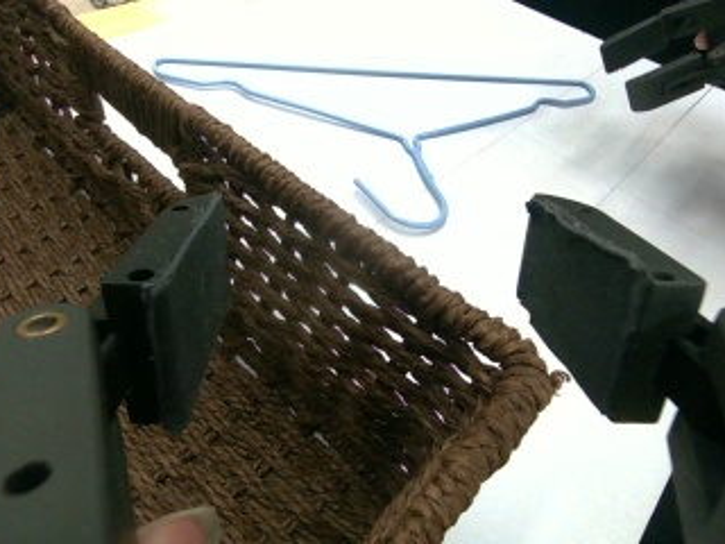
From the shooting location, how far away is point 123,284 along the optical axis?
0.074 m

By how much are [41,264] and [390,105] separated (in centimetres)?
27.8

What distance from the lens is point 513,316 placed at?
0.281m

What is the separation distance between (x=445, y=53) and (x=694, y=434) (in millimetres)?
470

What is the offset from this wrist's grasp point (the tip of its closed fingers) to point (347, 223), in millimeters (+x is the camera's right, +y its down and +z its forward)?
(-5, -9, 35)

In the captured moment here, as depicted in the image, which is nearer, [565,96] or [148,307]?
[148,307]

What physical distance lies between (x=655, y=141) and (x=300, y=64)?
0.313 metres

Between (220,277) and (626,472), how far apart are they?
21.8cm

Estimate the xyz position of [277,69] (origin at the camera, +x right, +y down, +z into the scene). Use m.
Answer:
(-0.073, -0.173, 0.415)

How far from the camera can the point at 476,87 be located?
44.5 cm

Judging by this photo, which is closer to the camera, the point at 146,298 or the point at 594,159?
the point at 146,298

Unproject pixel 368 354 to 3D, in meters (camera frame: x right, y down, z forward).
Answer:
(0.002, 0.027, 0.159)

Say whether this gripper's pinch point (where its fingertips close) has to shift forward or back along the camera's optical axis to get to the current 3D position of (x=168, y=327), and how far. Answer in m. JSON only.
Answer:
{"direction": "back", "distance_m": 0.030}

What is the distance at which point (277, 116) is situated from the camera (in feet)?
1.217

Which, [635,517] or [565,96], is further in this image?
[565,96]

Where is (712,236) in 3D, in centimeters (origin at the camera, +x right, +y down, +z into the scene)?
(24.7, -2.5, 35.5)

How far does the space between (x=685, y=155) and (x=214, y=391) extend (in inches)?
16.59

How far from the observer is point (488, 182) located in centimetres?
35.8

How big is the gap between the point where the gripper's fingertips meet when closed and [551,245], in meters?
0.039

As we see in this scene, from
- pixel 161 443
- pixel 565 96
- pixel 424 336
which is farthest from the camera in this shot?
pixel 565 96

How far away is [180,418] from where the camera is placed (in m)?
0.085

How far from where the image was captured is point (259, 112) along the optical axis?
372 millimetres

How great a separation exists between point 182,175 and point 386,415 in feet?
0.393

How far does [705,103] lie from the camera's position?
48.8 cm

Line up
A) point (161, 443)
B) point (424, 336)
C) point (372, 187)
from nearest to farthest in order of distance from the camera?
point (424, 336) → point (161, 443) → point (372, 187)

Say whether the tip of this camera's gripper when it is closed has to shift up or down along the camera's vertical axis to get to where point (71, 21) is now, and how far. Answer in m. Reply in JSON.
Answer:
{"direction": "up", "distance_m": 0.104}

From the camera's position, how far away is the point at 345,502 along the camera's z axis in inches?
7.86
